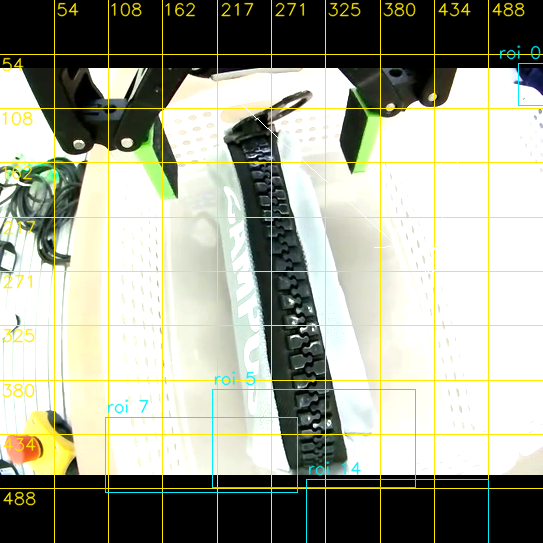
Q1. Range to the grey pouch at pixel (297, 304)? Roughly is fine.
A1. 13cm.

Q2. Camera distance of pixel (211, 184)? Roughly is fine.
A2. 26cm.

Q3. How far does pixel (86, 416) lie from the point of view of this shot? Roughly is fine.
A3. 20cm.

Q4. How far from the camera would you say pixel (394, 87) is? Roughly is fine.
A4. 9cm.

